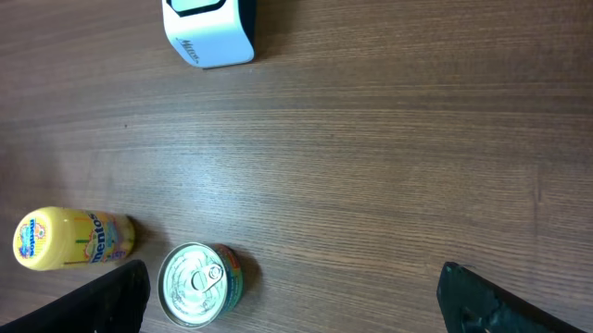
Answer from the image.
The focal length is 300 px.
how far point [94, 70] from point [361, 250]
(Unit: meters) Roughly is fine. 0.44
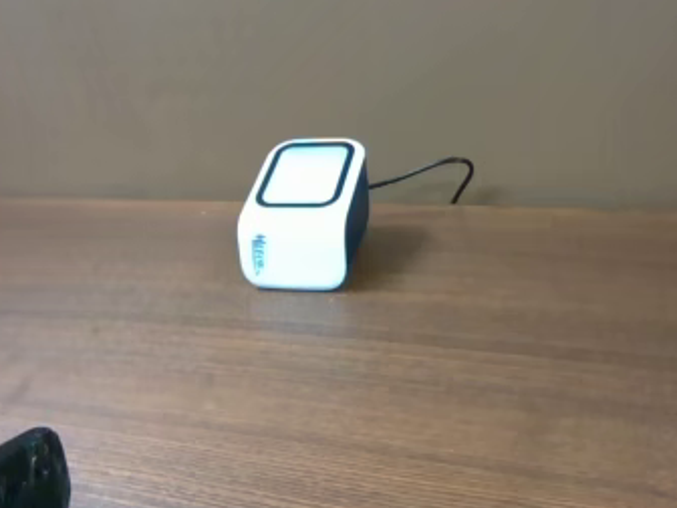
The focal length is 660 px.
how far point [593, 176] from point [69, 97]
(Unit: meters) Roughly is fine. 0.57
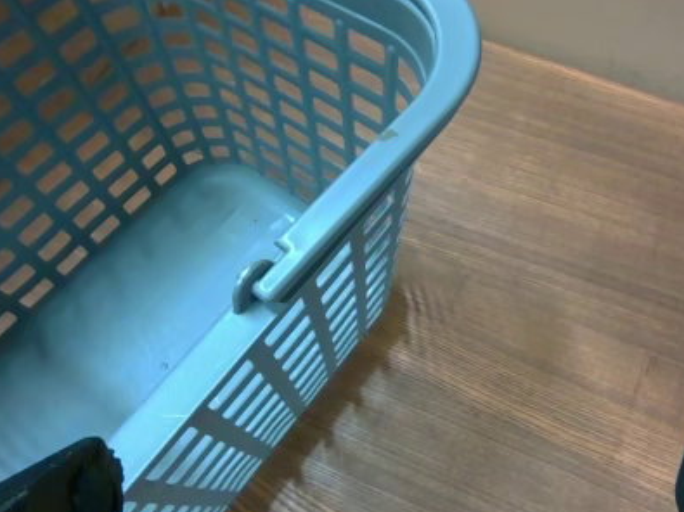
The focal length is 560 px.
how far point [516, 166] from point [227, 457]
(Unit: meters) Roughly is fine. 0.39
